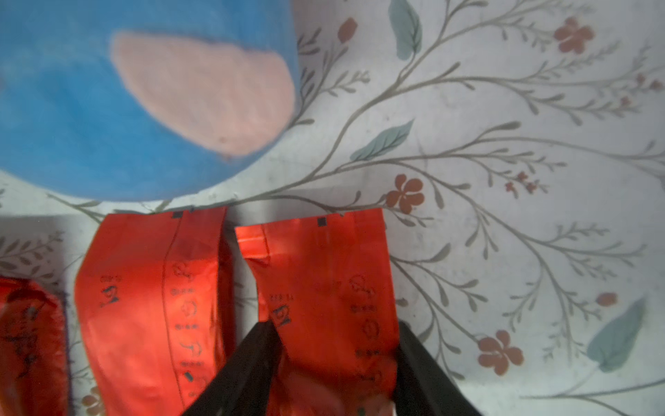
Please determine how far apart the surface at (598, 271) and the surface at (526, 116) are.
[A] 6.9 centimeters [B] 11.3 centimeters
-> [A]
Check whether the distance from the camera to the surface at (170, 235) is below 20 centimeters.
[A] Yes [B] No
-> [A]
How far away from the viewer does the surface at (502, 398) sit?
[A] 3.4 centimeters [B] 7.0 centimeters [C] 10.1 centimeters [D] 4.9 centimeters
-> [C]
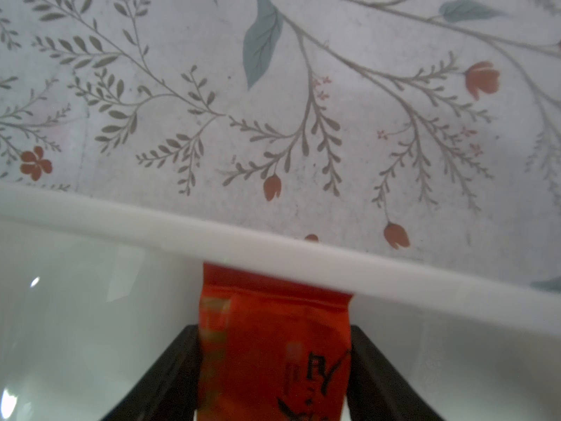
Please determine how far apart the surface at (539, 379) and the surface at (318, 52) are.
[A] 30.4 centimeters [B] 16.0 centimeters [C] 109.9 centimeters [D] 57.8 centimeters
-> [B]
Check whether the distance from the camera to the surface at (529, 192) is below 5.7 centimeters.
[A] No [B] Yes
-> [A]
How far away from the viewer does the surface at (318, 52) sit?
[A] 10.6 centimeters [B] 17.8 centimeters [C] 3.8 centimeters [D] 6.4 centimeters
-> [A]
